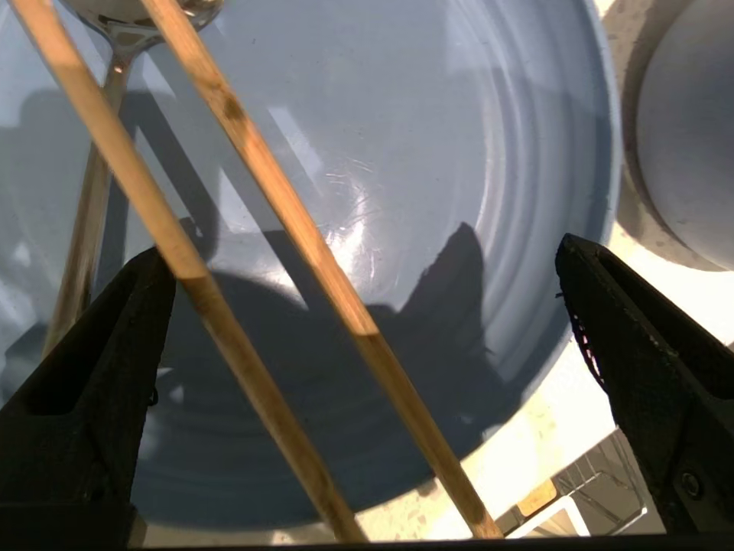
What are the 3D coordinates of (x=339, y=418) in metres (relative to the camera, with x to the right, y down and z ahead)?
(-0.009, 0.045, 0.156)

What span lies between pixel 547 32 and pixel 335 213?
3.47 inches

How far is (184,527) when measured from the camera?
0.124 meters

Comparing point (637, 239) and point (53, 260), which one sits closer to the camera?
point (53, 260)

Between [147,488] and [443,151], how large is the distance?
13.7 centimetres

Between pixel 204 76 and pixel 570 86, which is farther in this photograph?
pixel 570 86

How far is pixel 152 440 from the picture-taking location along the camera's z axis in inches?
5.52

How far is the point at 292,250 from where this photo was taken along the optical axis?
0.160m

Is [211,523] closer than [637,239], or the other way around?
[211,523]

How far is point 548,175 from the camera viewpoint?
165mm

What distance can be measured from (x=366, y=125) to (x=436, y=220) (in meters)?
0.039

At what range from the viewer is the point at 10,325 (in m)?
0.132

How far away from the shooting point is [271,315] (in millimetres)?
159

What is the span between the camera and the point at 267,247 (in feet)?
0.521

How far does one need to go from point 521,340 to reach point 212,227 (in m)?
0.103

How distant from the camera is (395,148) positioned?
0.168 m

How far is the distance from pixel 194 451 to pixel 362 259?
3.11 inches

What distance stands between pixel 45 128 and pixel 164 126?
3.4 cm

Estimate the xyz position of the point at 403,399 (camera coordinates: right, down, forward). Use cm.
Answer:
(0.9, 3.3, 13.2)

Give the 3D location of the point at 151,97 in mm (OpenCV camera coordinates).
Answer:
(-65, -54, 145)

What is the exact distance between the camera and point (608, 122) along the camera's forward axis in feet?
0.499
